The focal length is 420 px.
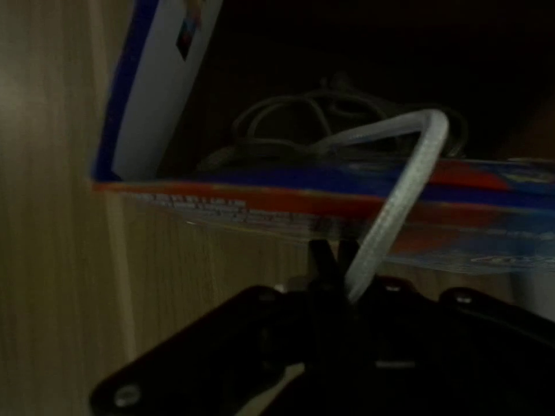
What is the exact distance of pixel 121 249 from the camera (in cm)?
32.0

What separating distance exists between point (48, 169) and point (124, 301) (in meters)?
0.116

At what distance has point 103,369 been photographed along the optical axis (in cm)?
31.1

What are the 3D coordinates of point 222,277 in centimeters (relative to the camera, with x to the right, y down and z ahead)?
(-4.3, 5.4, 32.9)

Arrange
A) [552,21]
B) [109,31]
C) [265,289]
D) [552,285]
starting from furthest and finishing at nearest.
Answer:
1. [552,285]
2. [109,31]
3. [552,21]
4. [265,289]

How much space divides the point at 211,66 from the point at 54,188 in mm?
155

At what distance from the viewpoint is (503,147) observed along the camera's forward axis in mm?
370

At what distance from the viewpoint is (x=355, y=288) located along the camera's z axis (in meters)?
0.131

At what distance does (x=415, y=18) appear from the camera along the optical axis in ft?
1.030

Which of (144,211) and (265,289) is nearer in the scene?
(265,289)

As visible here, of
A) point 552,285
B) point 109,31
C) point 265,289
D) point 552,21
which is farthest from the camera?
point 552,285

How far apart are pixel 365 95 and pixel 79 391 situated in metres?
0.320

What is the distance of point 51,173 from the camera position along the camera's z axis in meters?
0.317

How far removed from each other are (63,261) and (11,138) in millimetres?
102

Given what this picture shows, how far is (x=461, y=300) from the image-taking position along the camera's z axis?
12.1 centimetres

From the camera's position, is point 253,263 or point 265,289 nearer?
point 265,289

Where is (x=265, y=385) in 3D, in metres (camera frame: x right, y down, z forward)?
(-0.004, 0.050, 0.119)

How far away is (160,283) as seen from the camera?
1.056 feet

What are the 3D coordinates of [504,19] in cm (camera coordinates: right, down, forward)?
(15.6, -13.0, 30.1)

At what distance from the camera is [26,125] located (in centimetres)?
31.7

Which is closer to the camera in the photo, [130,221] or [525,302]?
[130,221]

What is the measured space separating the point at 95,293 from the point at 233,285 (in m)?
0.105

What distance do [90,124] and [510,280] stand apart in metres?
0.371
